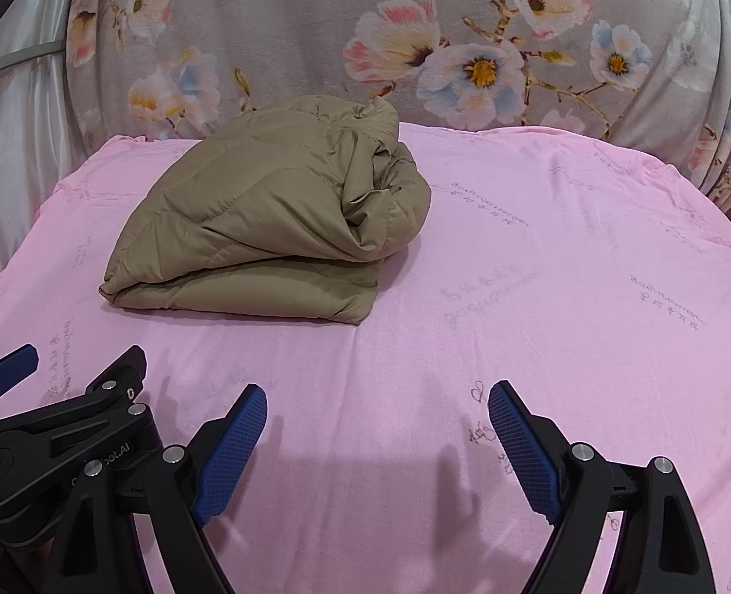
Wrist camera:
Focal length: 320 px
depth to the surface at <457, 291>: 22.2 cm.
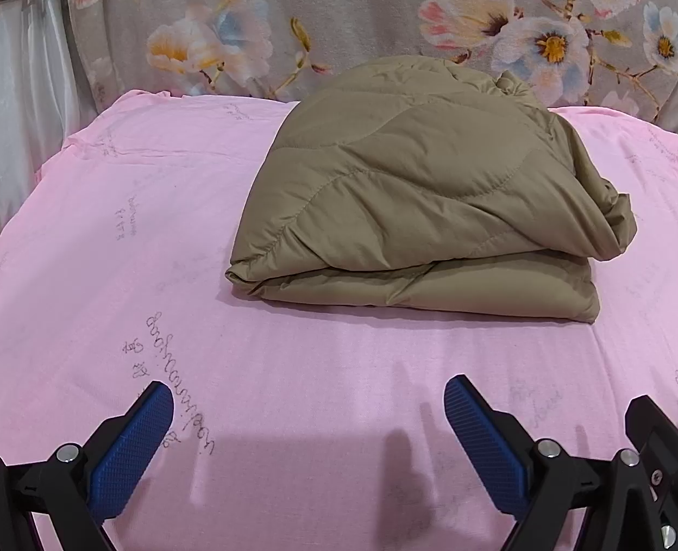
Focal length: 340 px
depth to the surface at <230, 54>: 50.6 cm.
